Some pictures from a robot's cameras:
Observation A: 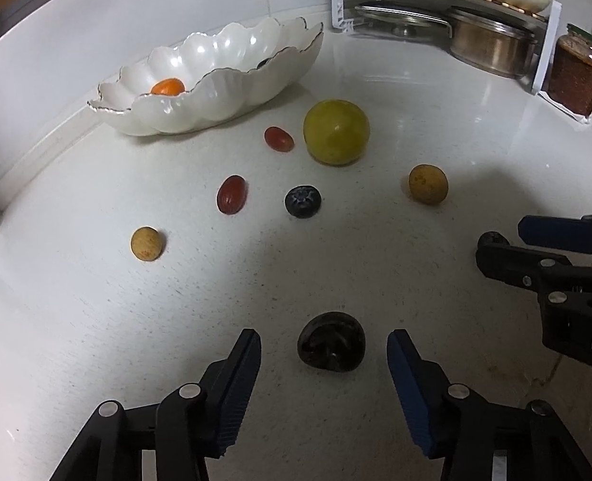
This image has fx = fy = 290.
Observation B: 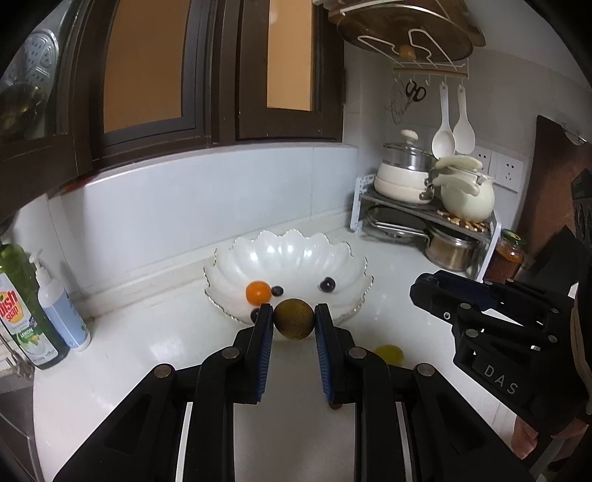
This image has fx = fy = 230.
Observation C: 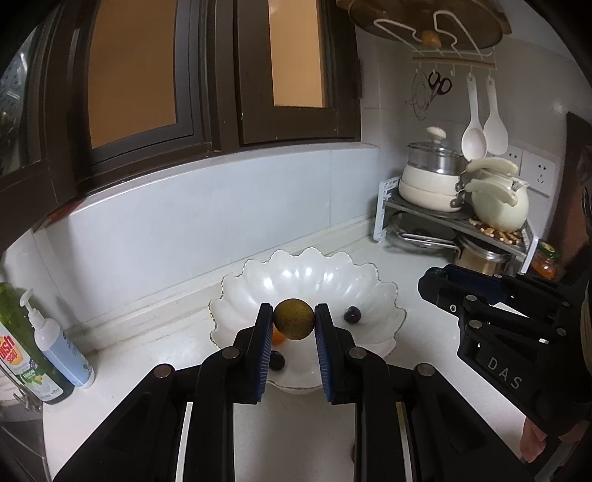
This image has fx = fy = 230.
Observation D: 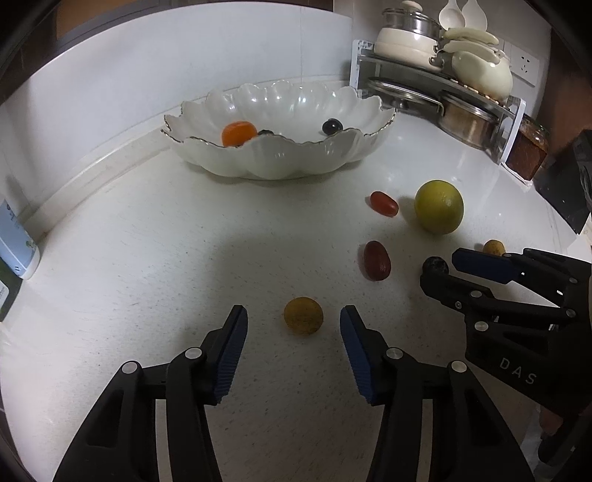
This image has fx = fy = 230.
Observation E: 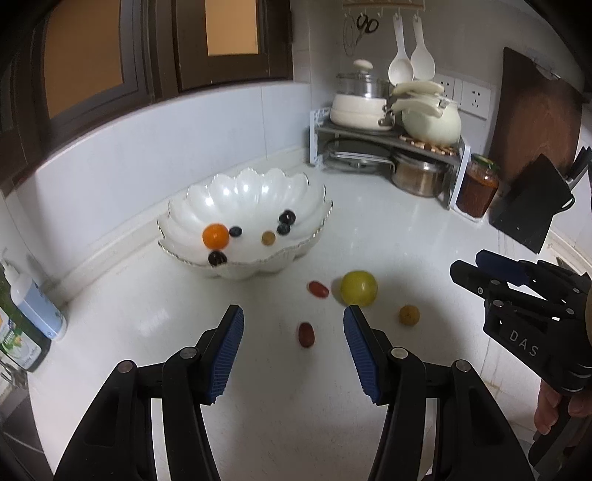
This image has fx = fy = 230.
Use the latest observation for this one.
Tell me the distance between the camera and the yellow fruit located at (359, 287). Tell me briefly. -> Around 25.6 cm.
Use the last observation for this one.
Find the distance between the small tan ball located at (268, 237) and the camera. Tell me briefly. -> Close to 35.6 cm.
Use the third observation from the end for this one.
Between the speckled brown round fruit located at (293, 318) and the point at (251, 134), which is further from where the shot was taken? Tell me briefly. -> Probably the point at (251, 134).
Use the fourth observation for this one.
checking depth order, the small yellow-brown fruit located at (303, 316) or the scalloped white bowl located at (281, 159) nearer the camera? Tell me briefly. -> The small yellow-brown fruit, by the look of it.
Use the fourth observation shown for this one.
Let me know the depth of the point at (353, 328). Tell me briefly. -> About 9.3 cm.
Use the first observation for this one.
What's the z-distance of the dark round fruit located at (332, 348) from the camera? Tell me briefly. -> Estimated at 11.5 cm.
